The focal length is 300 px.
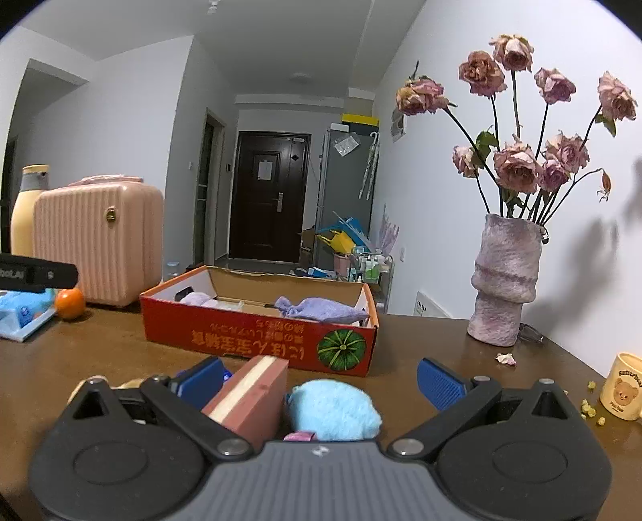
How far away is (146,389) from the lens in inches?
2.96

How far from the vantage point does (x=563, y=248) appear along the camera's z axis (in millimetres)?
523

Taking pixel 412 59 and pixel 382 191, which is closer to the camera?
pixel 412 59

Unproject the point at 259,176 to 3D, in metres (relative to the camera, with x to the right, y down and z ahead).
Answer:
(-1.010, -1.819, 4.484)

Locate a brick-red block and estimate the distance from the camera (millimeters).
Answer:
(253, 401), 196 millimeters

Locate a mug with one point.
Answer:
(624, 387)

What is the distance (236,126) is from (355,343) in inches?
193.14

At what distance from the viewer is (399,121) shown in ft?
6.386

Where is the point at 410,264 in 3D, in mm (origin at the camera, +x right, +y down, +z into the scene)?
(520, -149, 1712)

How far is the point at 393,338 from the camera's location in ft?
1.655

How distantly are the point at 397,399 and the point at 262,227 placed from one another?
183.23 inches

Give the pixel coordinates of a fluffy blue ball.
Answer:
(333, 409)

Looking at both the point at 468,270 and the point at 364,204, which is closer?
the point at 468,270

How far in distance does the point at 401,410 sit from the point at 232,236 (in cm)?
480.0

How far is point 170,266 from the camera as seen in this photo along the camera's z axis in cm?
268.0

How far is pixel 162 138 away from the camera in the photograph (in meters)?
2.236

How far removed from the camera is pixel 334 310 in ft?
1.218

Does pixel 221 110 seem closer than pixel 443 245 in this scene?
No

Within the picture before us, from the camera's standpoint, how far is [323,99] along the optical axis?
388.9cm

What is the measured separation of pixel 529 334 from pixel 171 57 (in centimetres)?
340.2
